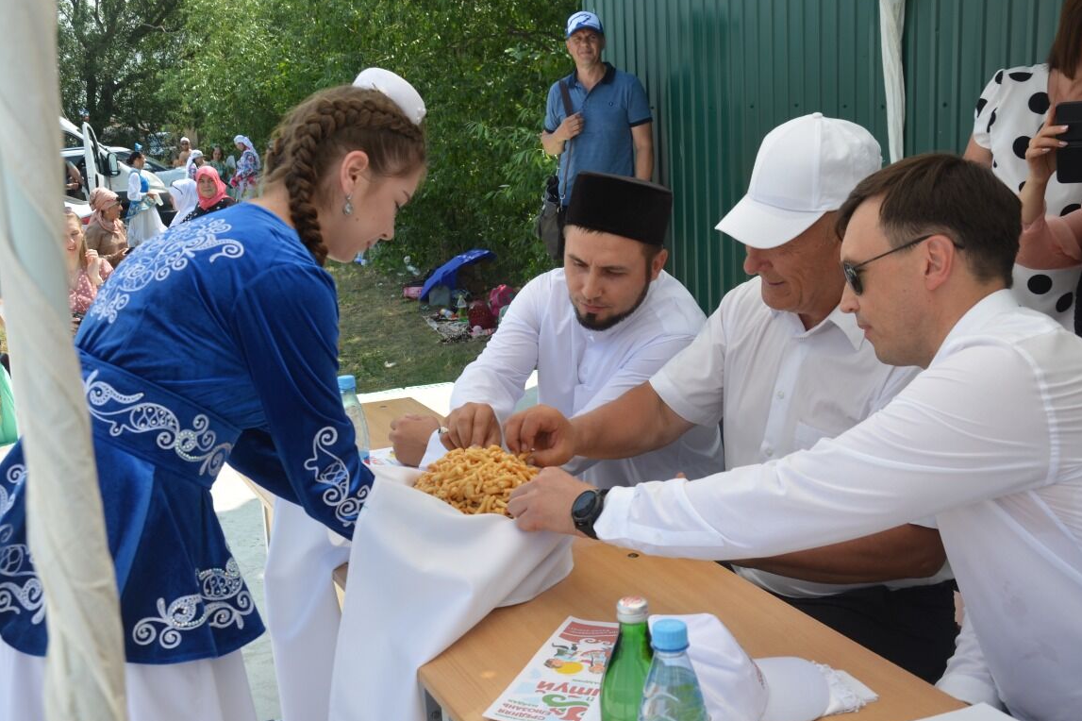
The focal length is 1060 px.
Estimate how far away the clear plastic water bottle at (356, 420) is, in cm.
309.6
